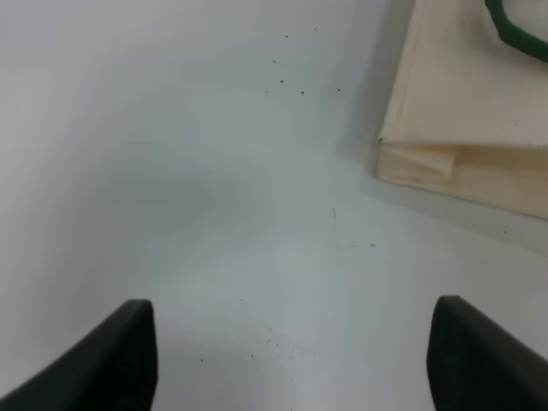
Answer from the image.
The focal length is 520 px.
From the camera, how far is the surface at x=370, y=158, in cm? approx. 42.7 centimetres
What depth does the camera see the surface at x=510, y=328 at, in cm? approx. 35.3 centimetres
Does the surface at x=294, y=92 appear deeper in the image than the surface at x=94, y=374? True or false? true
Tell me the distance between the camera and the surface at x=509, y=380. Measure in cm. approx. 8.7 centimetres
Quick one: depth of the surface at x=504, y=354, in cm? approx. 9.4 centimetres
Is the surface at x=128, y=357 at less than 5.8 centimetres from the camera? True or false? false
